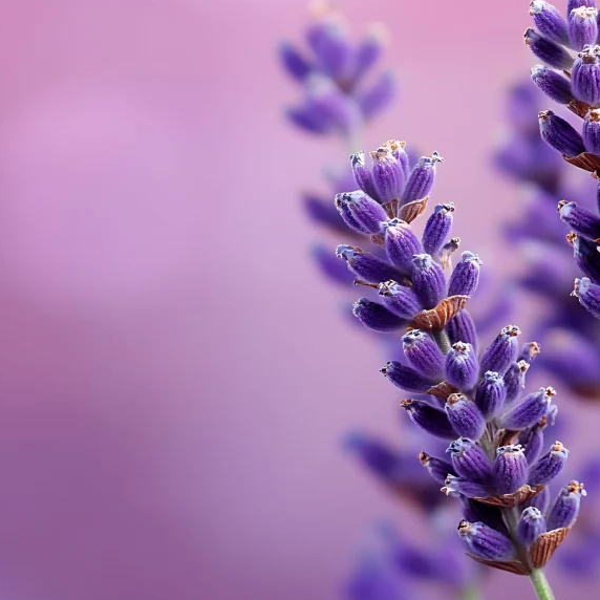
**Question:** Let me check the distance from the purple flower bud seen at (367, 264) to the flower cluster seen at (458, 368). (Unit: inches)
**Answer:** 0.5 in

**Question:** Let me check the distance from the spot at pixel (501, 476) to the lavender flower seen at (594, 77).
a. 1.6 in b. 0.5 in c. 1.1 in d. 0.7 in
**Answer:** a

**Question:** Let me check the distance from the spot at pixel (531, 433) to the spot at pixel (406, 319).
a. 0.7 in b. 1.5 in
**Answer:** a

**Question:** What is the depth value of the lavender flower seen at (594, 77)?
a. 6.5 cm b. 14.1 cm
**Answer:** b

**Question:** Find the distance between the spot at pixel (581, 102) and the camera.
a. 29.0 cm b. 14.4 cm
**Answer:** b

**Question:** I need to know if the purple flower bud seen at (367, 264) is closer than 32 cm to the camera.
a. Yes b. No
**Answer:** a

